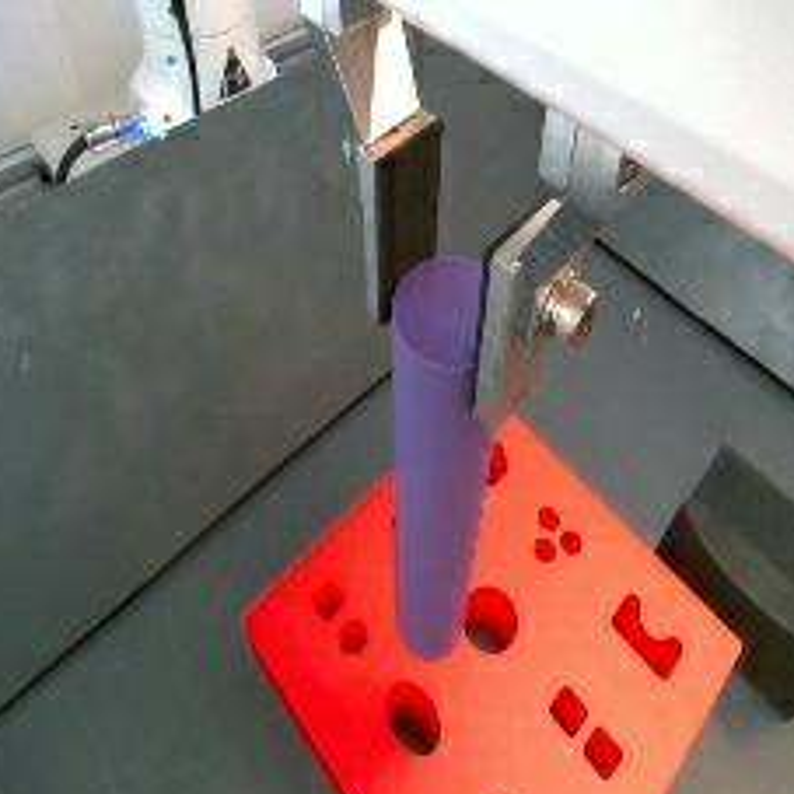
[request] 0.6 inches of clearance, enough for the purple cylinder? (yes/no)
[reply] no
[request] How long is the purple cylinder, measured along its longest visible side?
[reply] About 5.6 inches, I think.
